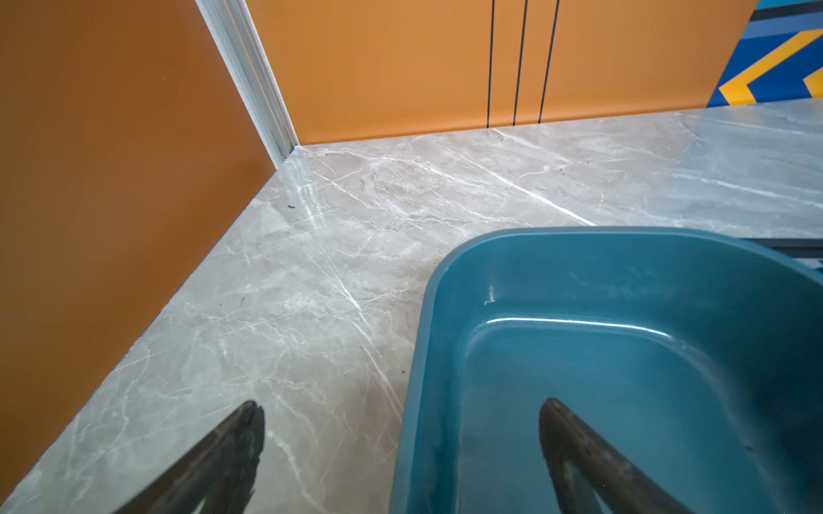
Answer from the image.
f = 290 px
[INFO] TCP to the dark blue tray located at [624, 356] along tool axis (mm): 59
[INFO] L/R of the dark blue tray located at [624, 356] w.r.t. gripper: right
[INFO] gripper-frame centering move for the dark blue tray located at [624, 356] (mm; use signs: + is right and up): (128, -35)
